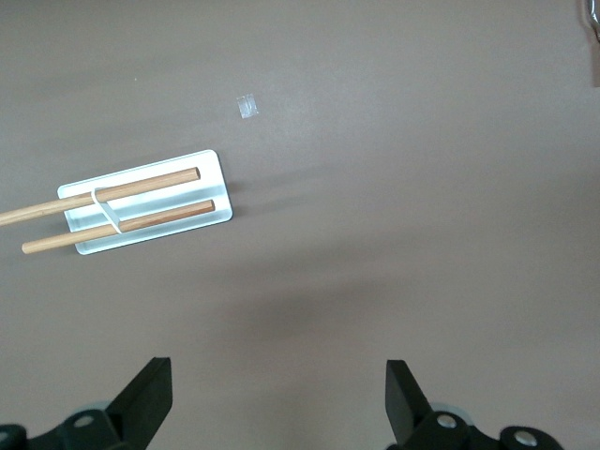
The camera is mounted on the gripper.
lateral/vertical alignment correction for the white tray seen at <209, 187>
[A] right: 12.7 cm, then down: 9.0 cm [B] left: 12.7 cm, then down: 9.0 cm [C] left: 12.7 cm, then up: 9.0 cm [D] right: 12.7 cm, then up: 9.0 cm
C
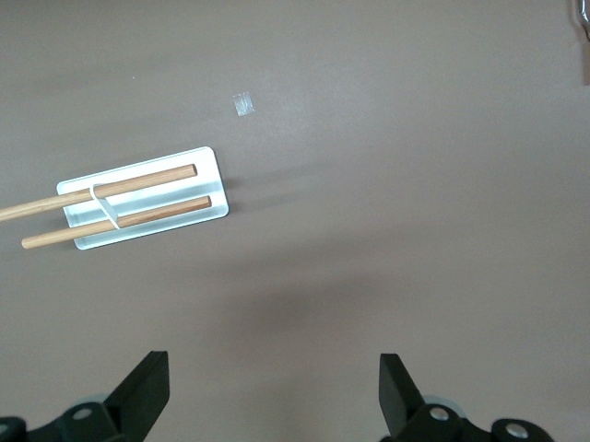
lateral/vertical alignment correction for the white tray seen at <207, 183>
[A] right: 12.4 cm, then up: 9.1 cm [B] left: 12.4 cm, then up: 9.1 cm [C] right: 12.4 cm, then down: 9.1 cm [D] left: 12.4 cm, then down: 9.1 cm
B
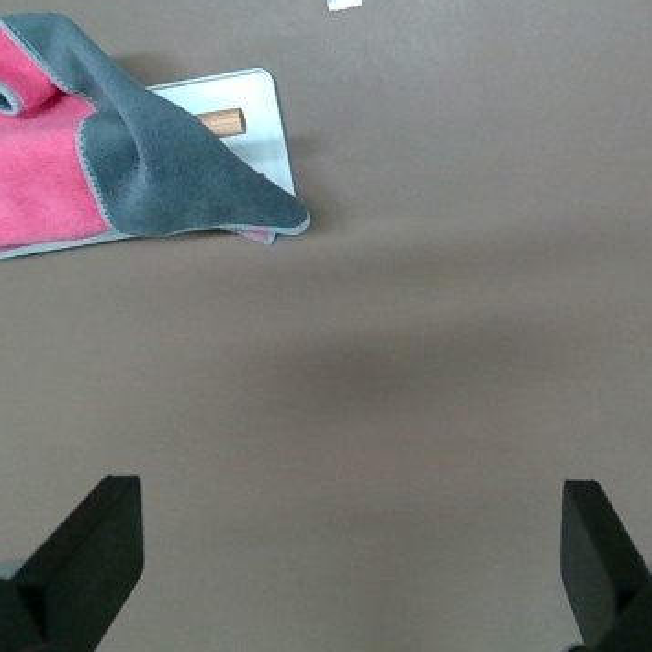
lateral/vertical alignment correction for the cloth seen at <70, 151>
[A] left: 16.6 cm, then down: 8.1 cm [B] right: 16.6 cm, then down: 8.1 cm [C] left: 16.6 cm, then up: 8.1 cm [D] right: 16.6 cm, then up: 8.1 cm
C
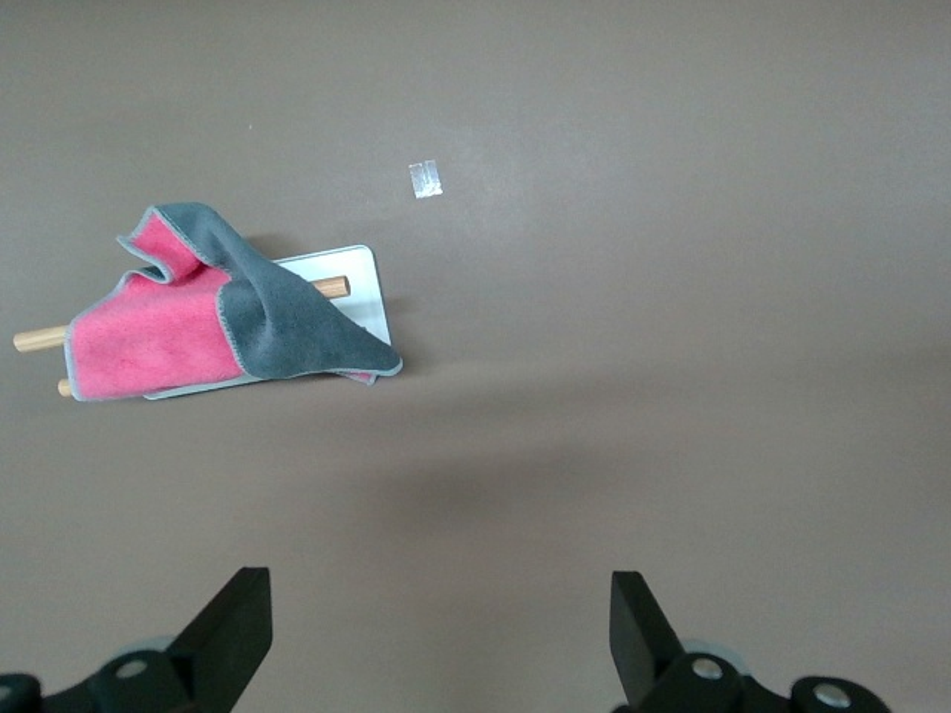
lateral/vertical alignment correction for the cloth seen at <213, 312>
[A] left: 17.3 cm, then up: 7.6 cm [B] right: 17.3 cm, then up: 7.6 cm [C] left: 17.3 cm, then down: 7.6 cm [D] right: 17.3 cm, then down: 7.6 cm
A
